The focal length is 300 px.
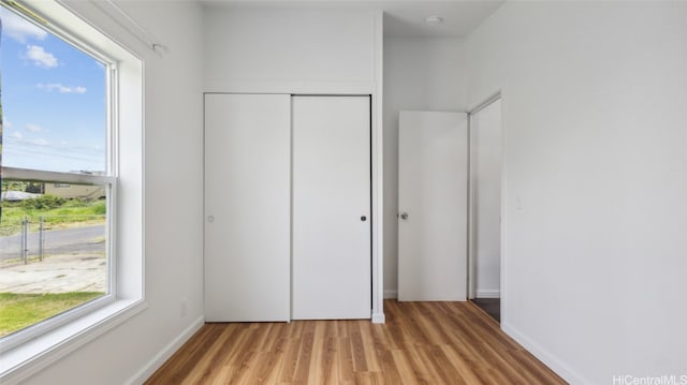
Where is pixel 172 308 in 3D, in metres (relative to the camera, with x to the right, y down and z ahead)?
(-1.24, 0.84, 2.16)

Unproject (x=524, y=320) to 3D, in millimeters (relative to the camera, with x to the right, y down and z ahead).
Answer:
(1371, 968, 2268)

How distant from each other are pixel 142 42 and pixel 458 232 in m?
3.15

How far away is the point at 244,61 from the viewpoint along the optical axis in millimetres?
2674

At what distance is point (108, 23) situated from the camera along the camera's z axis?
1581mm

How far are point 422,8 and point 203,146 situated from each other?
232 cm

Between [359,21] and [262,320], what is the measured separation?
9.22 ft

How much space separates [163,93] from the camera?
208 centimetres

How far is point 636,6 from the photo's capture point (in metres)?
1.46

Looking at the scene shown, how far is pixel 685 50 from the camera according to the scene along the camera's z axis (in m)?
1.27

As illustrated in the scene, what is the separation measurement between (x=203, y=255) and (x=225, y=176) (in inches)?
28.8

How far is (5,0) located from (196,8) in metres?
1.55

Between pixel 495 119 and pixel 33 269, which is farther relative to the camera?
pixel 495 119

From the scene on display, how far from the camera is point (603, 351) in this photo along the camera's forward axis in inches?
63.7

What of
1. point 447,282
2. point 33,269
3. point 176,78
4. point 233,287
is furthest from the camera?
point 447,282

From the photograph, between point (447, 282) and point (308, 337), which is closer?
point (308, 337)

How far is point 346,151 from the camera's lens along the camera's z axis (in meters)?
2.71

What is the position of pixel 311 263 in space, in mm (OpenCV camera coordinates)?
(-288, 644, 2721)

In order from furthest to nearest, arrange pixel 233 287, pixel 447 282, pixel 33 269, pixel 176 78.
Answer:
1. pixel 447 282
2. pixel 233 287
3. pixel 176 78
4. pixel 33 269

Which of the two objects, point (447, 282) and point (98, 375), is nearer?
point (98, 375)

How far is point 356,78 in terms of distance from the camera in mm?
2697

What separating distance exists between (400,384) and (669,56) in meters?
2.13

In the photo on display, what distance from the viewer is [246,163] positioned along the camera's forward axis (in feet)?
8.77
